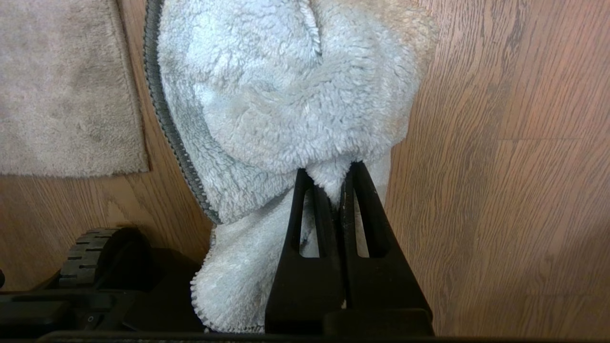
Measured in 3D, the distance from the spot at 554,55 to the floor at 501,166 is 167 millimeters.
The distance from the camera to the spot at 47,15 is 382 millimeters.
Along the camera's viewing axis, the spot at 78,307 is 350 millimeters out.
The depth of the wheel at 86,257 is 419 millimeters.
